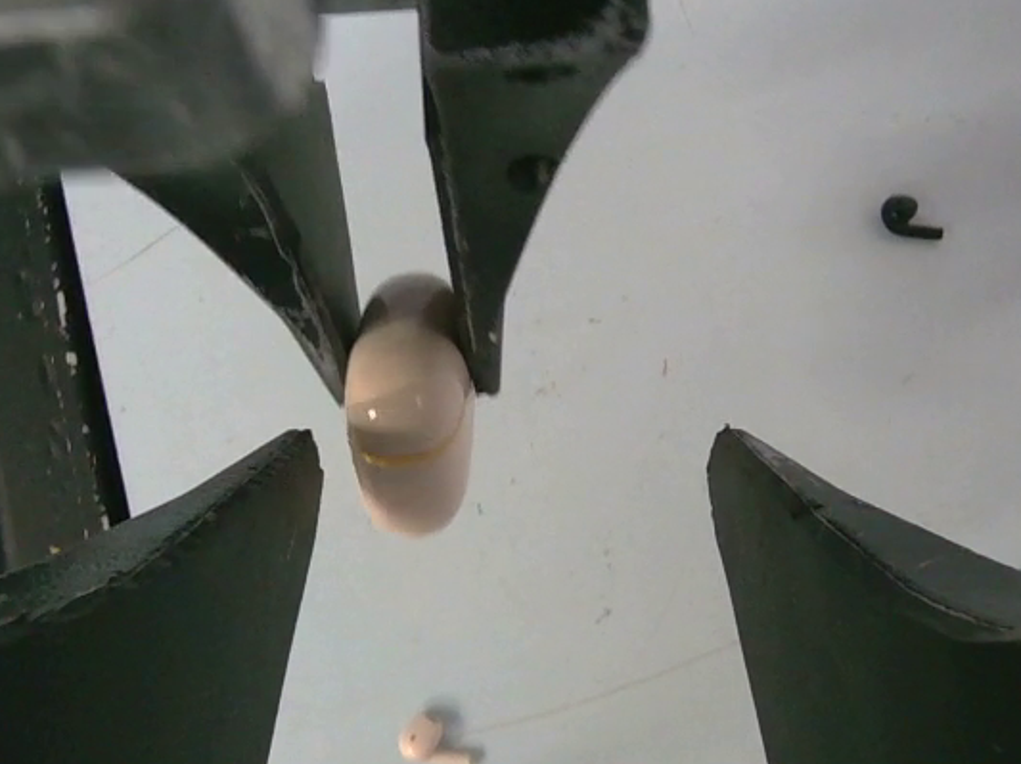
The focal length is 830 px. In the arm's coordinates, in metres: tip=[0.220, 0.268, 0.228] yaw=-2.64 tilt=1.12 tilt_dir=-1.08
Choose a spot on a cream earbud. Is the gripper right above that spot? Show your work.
Cream earbud: at (410, 391)
Where the gripper would land: (504, 507)
Offset right in the image ~ -0.018 m
Offset up in the image ~ 0.010 m
Image right, in the arm's axes = (cos(yaw), sin(yaw)) = (cos(-2.64), sin(-2.64)) = (-0.877, -0.481)
Image up, in the arm's axes = (-sin(yaw), cos(yaw)) = (0.481, -0.877)
Move = offset right * image right + offset up * image up = -0.018 * (-0.877, -0.481) + 0.010 * (0.481, -0.877) = (0.021, 0.000) m
New position = tip + move = (0.220, 0.268) + (0.021, 0.000) = (0.241, 0.268) m
Distance to move = sqrt(0.021**2 + 0.000**2) = 0.021 m
Lined up (within 0.02 m)? 0.021 >= 0.02, so no
